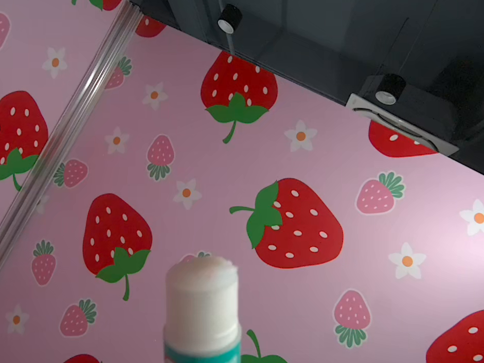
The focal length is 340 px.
To fit around the white cap, the fingers should spread 1.5 cm.
Measured from the camera, the white cap is 7.0 cm away.
